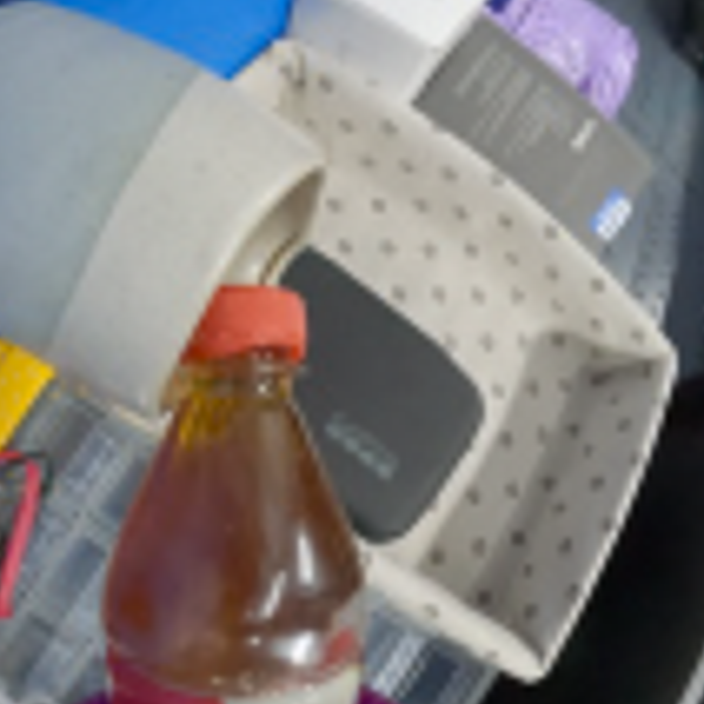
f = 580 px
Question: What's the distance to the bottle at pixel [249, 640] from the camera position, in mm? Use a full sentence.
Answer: Looking through the camera, the bottle at pixel [249, 640] is about 83 millimetres away.

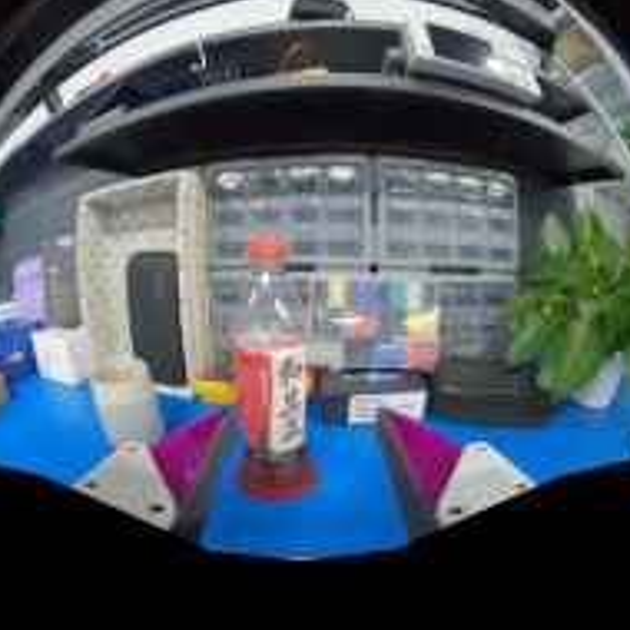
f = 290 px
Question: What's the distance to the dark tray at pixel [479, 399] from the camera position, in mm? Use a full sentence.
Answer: Looking through the camera, the dark tray at pixel [479, 399] is about 377 millimetres away.

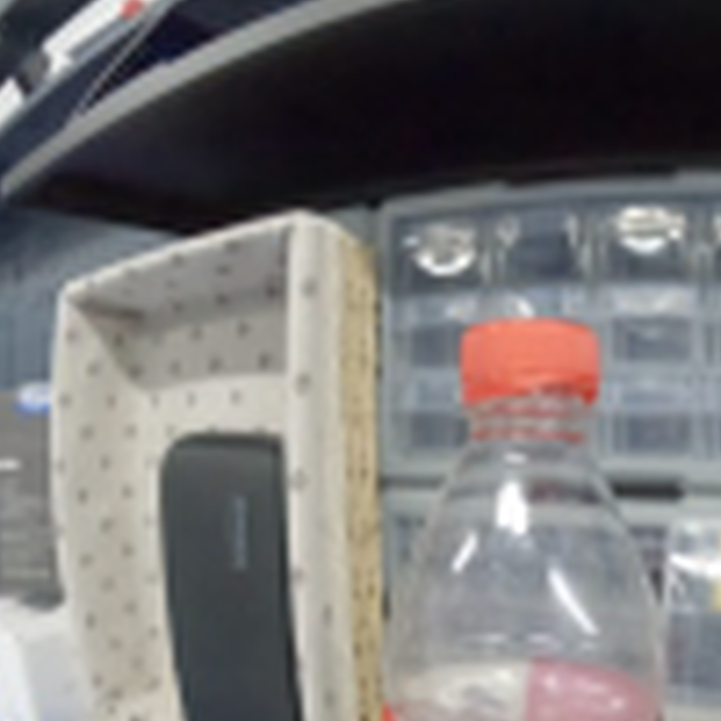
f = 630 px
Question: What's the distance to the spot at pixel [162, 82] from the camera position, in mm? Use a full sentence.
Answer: Looking through the camera, the spot at pixel [162, 82] is about 430 millimetres away.

